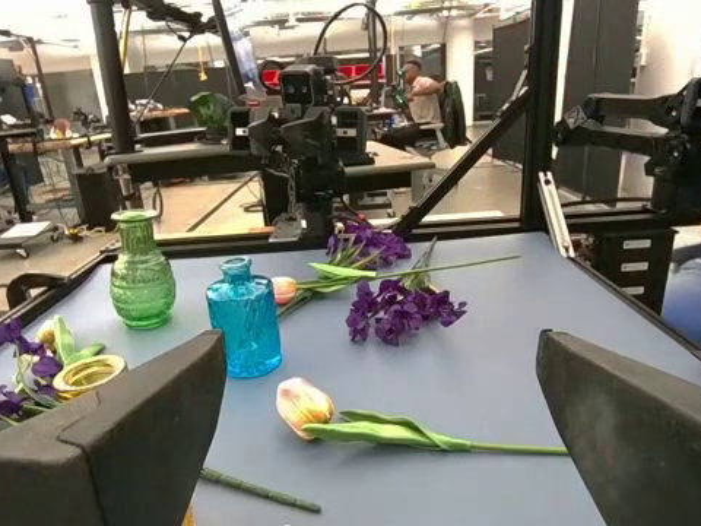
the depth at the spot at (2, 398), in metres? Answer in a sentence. From the viewpoint of this photo, the spot at (2, 398) is 0.384 metres away.
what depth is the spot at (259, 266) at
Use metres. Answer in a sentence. Seen from the camera, the spot at (259, 266) lies at a depth of 0.731 metres.
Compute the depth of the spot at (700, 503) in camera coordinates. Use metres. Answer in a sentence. The camera is separated from the spot at (700, 503) by 0.065 metres.
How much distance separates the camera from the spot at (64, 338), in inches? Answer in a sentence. Seen from the camera, the spot at (64, 338) lies at a depth of 18.8 inches.
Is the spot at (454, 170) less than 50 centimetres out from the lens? No.
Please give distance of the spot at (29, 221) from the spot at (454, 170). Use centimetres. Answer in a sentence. The real-world distance between the spot at (29, 221) and the spot at (454, 170) is approximately 453.4 centimetres.
